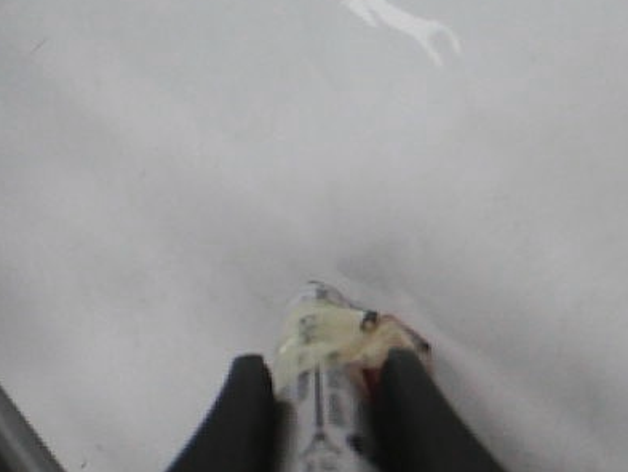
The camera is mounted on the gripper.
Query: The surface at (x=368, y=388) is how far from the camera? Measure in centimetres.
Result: 10.9 cm
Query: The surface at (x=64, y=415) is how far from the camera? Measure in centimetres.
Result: 29.8 cm
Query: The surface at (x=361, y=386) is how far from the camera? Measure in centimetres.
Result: 10.9 cm
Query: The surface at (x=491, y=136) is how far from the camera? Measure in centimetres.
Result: 18.4 cm
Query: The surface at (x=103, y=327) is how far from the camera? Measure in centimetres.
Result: 27.9 cm
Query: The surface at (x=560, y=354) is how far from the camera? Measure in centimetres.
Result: 17.9 cm
